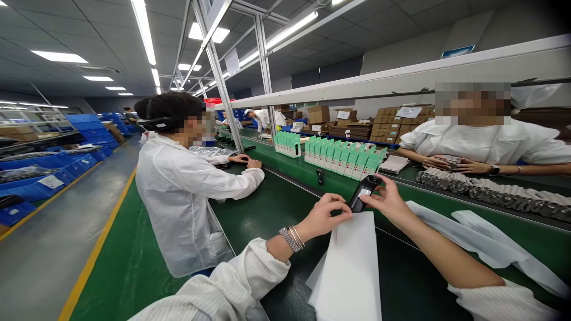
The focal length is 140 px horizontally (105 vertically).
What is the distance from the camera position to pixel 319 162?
83.7cm

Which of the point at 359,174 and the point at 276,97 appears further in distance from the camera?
the point at 359,174

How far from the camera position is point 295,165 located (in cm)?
105.0

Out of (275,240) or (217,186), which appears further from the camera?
(217,186)

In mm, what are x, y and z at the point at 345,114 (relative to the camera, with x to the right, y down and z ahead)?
(1609, -1589, 3566)

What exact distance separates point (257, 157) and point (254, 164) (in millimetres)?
394

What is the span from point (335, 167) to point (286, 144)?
42.5 cm

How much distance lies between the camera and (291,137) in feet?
3.116

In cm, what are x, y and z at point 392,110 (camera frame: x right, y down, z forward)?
(213.2, -131.7, 272.8)

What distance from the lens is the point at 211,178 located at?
0.506 meters

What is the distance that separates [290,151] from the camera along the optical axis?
1010 mm

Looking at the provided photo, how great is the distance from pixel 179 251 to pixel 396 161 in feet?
4.003

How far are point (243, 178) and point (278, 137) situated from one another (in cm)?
59.9

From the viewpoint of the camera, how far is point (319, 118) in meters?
4.466

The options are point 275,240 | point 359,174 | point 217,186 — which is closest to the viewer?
point 275,240

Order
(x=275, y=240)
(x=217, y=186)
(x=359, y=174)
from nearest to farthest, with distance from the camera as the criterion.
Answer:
(x=275, y=240), (x=217, y=186), (x=359, y=174)

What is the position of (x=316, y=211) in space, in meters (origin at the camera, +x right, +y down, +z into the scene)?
(0.078, 0.153, 0.323)

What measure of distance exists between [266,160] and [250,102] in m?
0.591

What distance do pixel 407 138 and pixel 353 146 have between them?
52.7cm

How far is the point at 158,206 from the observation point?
522 millimetres

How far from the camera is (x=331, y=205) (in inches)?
12.76

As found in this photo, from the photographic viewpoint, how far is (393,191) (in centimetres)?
32.5
